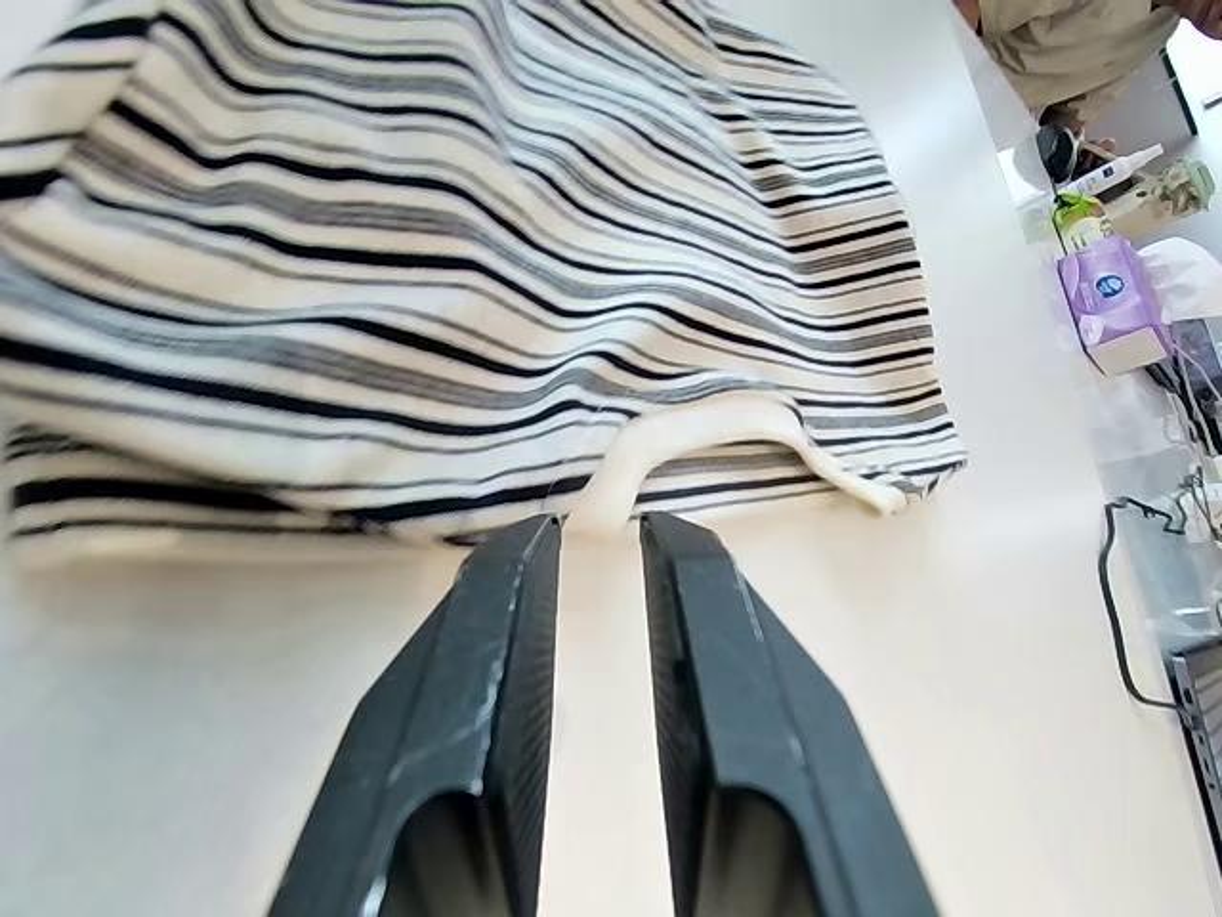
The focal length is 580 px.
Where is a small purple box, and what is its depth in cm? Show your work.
Position in the image: (1108, 308)
Edge pixels: (1092, 241), (1134, 370)
Apparent size = √((1134 − 1092)² + (370 − 241)²) = 136 px
True size ≈ 14.9 cm
Depth = focal length × true size ÷ apparent size = 580 × 14.9 ÷ 136 = 63.5 cm
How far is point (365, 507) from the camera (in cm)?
11.8
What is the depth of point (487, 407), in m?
0.140
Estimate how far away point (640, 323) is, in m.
0.185
